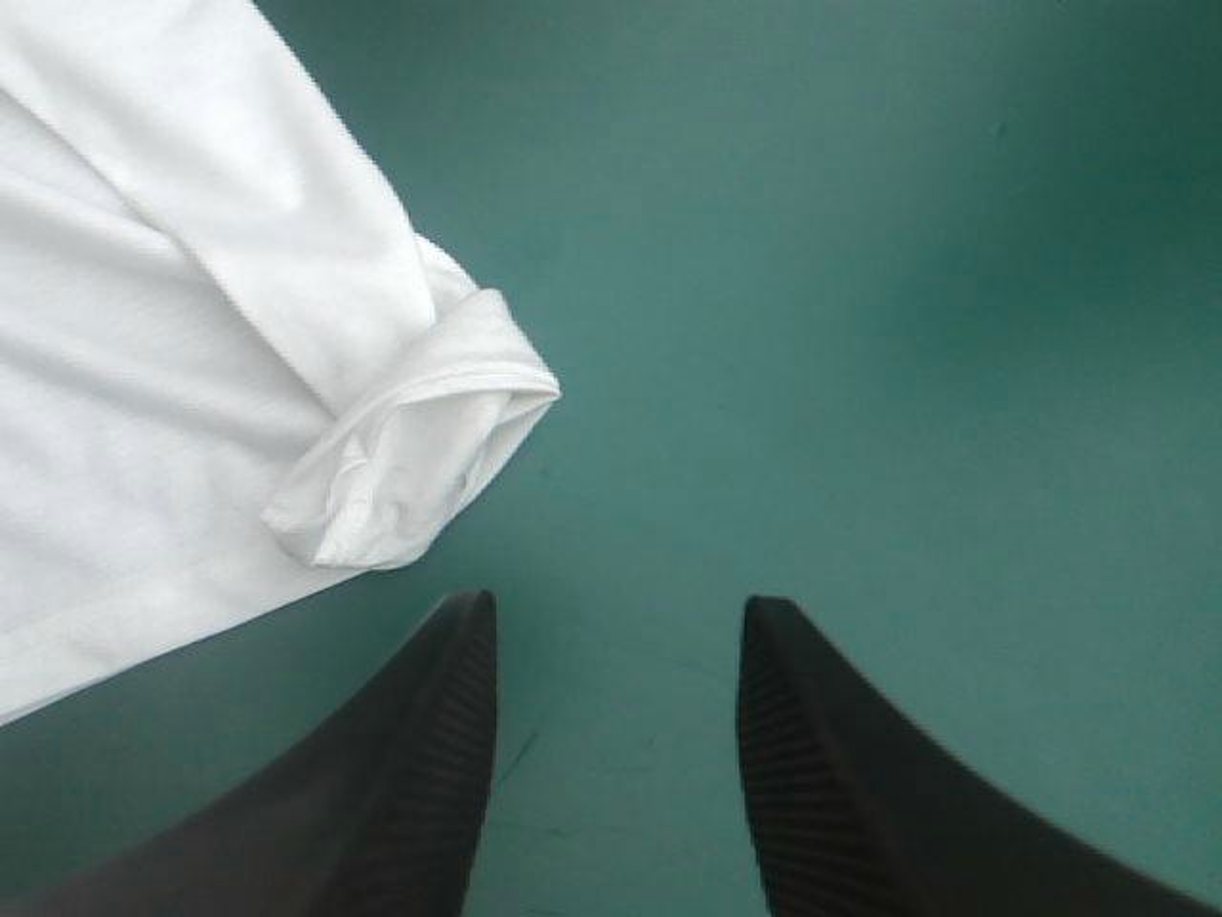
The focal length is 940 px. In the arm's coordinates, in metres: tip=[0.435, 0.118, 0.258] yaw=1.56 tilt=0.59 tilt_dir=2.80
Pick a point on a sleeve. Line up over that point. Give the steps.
Sleeve: at (184, 100)
Spot straight below the gripper: (491, 621)
Error right in the picture ≈ -0.097 m
Error up in the picture ≈ 0.146 m
Picture right, in the arm's axes = (cos(yaw), sin(yaw)) = (cos(1.56), sin(1.56)) = (0.011, 1.000)
Picture up, in the arm's axes = (-sin(yaw), cos(yaw)) = (-1.000, 0.011)
Move = error right × picture right + error up × picture up = -0.097 × (0.011, 1.000) + 0.146 × (-1.000, 0.011) = (-0.147, -0.095) m
New position = tip + move = (0.435, 0.118) + (-0.147, -0.095) = (0.288, 0.023) m
Length of the move = √((-0.147)² + (-0.095)²) = 0.175 m
Already lined up (within 0.02 m)? 0.175 ≥ 0.02, so no
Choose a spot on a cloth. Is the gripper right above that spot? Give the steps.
Cloth: at (260, 386)
Spot straight below the gripper: (491, 621)
Error right in the picture ≈ -0.070 m
Error up in the picture ≈ 0.065 m
Picture right, in the arm's axes = (cos(yaw), sin(yaw)) = (cos(1.56), sin(1.56)) = (0.011, 1.000)
Picture up, in the arm's axes = (-sin(yaw), cos(yaw)) = (-1.000, 0.011)
Move = error right × picture right + error up × picture up = -0.070 × (0.011, 1.000) + 0.065 × (-1.000, 0.011) = (-0.066, -0.069) m
New position = tip + move = (0.435, 0.118) + (-0.066, -0.069) = (0.369, 0.049) m
Length of the move = √((-0.066)² + (-0.069)²) = 0.095 m
Lined up (within 0.02 m)? 0.095 ≥ 0.02, so no
